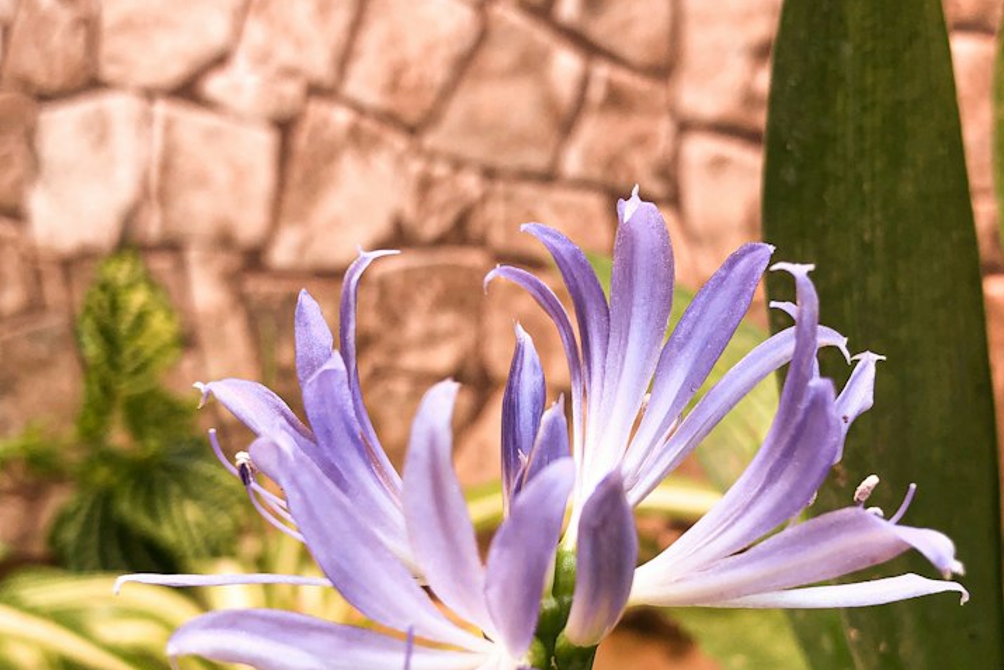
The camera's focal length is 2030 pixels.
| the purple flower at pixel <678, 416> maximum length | 6.1 centimeters |
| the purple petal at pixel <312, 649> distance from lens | 24.0 centimeters |
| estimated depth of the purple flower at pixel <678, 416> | 26.9 centimeters |
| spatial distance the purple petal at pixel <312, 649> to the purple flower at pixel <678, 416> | 6.0 centimeters |
